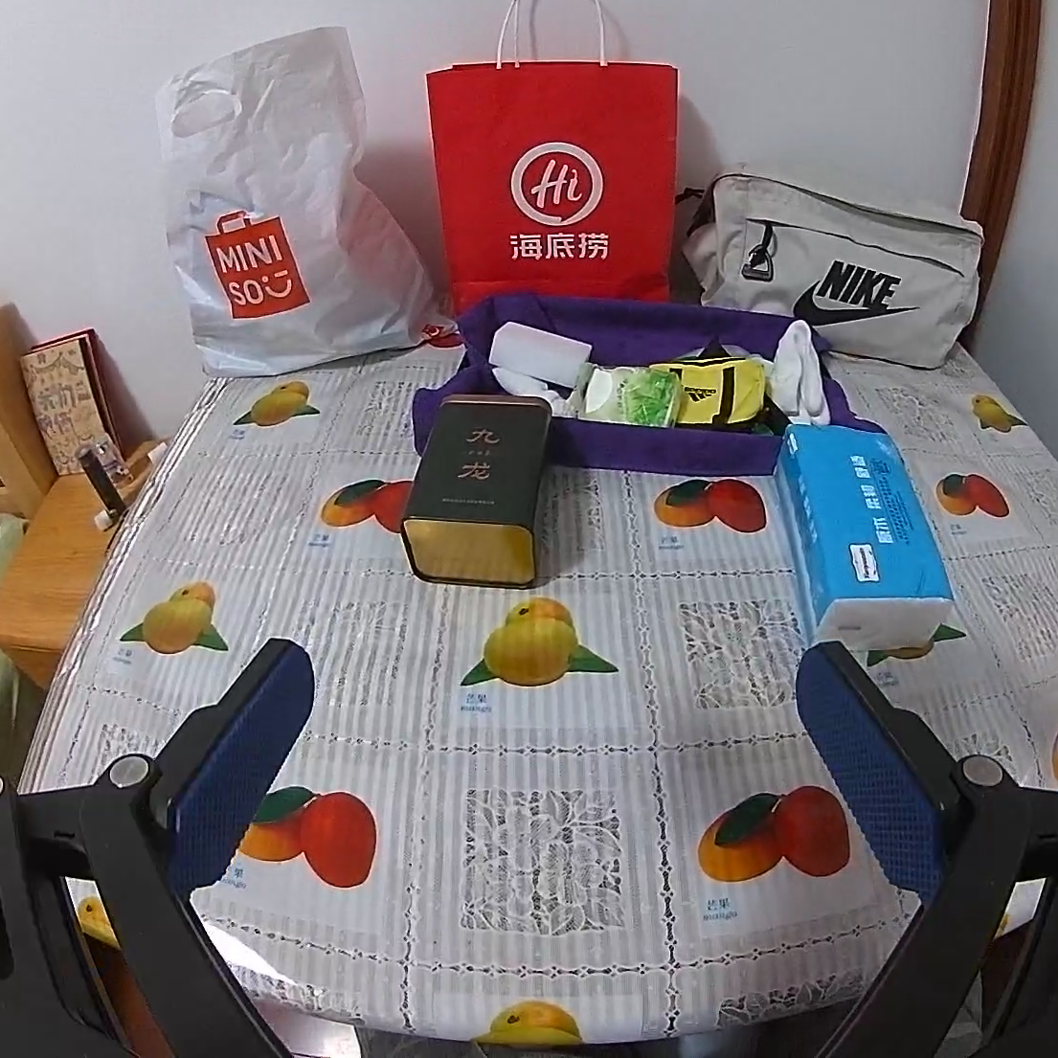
Question: Someone named the side of the white sponge that the yellow pouch at pixel (714, 391) is on and got it wrong. Which side did they name, right or left?
Answer: Left.

Question: To push the white sponge toward the grey Nike pouch at pixel (839, 274), should I put my hand on the right or left side of the white sponge, as seen from the camera?
Answer: Left.

Question: Which way should I slide the picture under the crop box to centre the grey Nike pouch at pixel (839, 274), right or left?
Answer: Left.

Question: Is the blue tissue pack neither left of the centre nor in the exact middle of the photo?
Answer: Yes.

